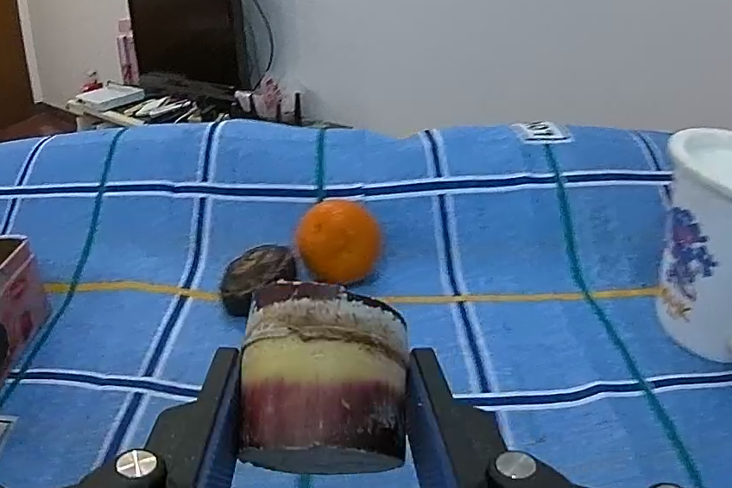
- In a top-to-bottom list of what's in the photo, would the black television be placed ahead of the orange near (336, 237)?
- yes
- To crop this photo so the black television is cut out but the orange near (336, 237) stays in, which side should be trimmed: left or right?
- left
- If the orange near (336, 237) were nudged slightly to the right from the camera's view, would the orange near (336, 237) and the black television end up closer together or further apart?
- further apart
- Where would you grab the blue checked cloth near (105, 202), its right or left side, to pull it out toward the nearest side edge of the image?
- left
- Considering only the black television and the orange near (336, 237), is the orange near (336, 237) in the foreground or the background?
- the foreground
- If depth is the z coordinate along the optical axis, pointing away from the lens, is the depth of the black television lower than that of the orange near (336, 237)?
- no
